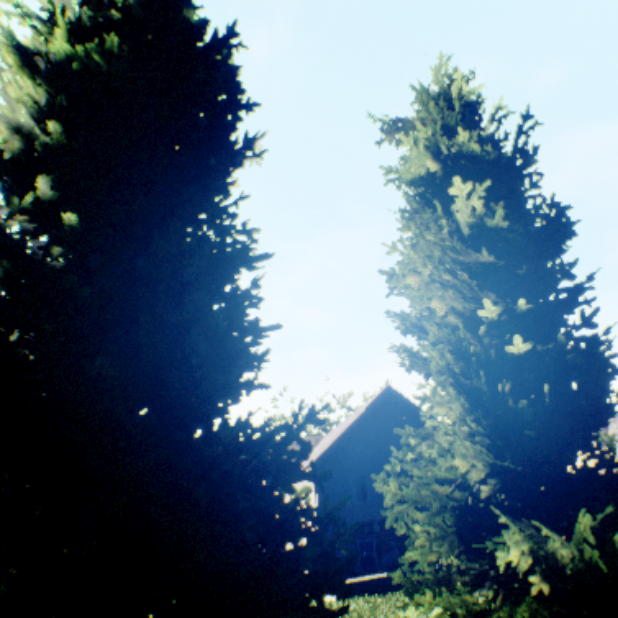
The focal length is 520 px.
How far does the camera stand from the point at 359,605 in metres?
22.5

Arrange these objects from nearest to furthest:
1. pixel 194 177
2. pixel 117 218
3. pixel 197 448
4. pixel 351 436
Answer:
pixel 197 448, pixel 117 218, pixel 194 177, pixel 351 436

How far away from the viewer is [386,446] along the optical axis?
32.1 m

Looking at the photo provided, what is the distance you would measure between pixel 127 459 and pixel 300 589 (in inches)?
82.1

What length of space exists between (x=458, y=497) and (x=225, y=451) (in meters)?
5.24

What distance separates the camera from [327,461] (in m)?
31.0

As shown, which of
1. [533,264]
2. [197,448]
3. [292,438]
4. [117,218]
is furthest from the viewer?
[533,264]

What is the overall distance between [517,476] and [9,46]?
891 centimetres

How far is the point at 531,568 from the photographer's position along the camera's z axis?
735 centimetres

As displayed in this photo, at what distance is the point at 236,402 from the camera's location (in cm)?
595

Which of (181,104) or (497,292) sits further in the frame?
(497,292)

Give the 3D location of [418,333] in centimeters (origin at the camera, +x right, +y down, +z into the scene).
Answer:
(202, 45, 937)

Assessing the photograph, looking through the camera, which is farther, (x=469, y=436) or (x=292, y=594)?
(x=469, y=436)

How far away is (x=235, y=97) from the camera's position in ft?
22.0

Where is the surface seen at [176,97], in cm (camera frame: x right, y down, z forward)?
(-158, -259, 671)

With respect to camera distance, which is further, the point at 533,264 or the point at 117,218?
the point at 533,264

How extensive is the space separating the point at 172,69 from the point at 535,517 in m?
8.25

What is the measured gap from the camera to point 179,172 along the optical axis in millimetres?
7351

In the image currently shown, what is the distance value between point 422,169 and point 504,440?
17.7ft

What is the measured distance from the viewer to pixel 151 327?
5.14 metres

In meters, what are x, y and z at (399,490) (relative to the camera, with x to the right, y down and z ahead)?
(1.46, 2.91, 8.26)

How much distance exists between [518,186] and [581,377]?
3852mm

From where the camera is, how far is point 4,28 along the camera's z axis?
21.5ft
